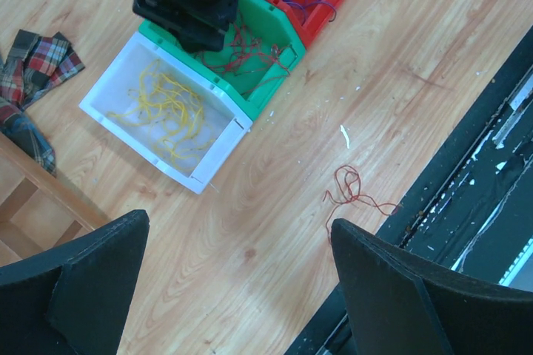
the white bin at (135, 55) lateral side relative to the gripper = left
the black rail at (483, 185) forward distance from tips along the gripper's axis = 190 millimeters
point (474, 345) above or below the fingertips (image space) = below
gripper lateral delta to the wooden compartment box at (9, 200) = left by 299 millimeters
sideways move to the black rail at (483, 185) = right by 321 millimeters
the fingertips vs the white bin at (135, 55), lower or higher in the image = lower
